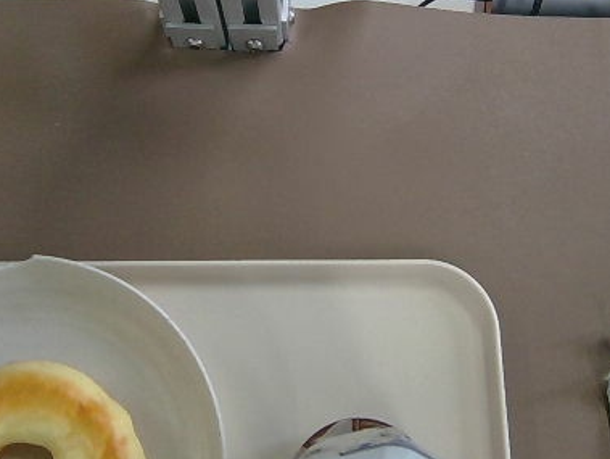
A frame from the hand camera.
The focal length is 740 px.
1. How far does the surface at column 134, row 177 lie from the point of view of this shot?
39.7 centimetres
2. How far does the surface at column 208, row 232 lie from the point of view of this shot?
38.6 centimetres
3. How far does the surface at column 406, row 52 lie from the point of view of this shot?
41.2 centimetres
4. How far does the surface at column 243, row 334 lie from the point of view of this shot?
36.8 centimetres
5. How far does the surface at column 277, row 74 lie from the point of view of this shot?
41.1 centimetres
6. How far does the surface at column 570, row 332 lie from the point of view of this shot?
36.5 centimetres
